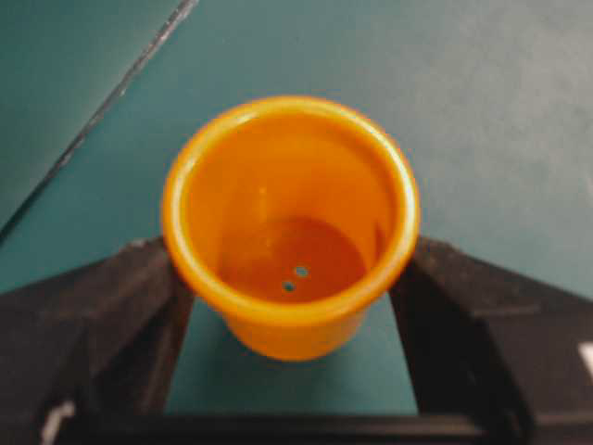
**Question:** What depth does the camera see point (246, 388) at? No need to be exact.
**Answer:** I'd estimate 20 cm.

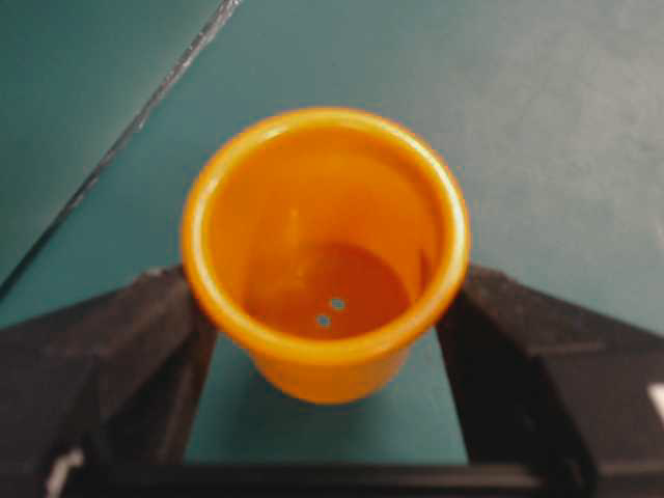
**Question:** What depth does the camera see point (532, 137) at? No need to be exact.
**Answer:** I'd estimate 24 cm.

